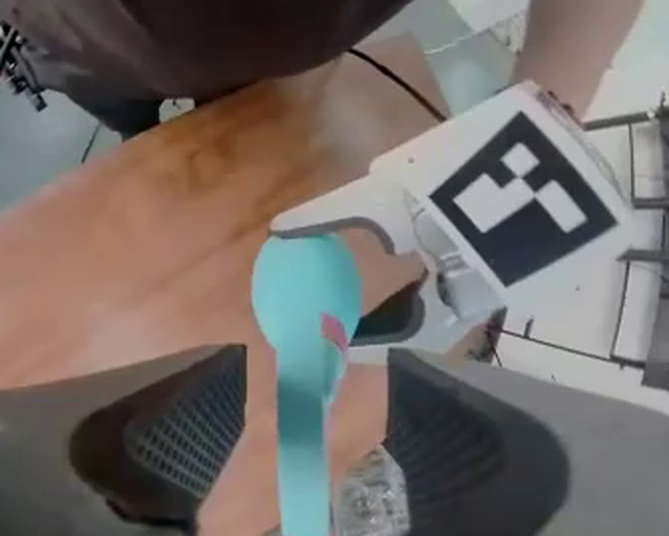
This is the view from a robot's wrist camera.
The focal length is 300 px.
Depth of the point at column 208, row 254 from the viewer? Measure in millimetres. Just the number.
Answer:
331
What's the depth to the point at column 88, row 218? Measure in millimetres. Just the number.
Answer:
260
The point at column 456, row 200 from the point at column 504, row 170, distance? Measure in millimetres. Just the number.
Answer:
22
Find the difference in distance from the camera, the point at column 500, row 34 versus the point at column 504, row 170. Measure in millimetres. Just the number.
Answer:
1576
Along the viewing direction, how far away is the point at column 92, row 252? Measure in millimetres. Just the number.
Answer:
268
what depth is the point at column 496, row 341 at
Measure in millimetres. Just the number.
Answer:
1549
